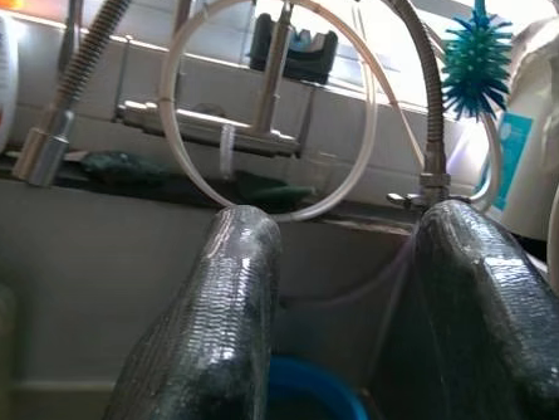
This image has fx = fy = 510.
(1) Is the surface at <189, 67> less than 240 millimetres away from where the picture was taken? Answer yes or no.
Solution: No.
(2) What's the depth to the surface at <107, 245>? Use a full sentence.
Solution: The camera is separated from the surface at <107, 245> by 498 millimetres.
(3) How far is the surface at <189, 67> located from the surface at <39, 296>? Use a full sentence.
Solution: The real-world distance between the surface at <189, 67> and the surface at <39, 296> is approximately 272 millimetres.
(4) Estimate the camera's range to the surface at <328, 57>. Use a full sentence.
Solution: In this image, the depth of the surface at <328, 57> is roughly 551 millimetres.
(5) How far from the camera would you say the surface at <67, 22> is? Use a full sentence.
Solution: From the lens, the surface at <67, 22> is about 489 millimetres away.
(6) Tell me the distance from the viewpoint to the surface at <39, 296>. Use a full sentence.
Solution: The surface at <39, 296> sits 497 millimetres from the camera.
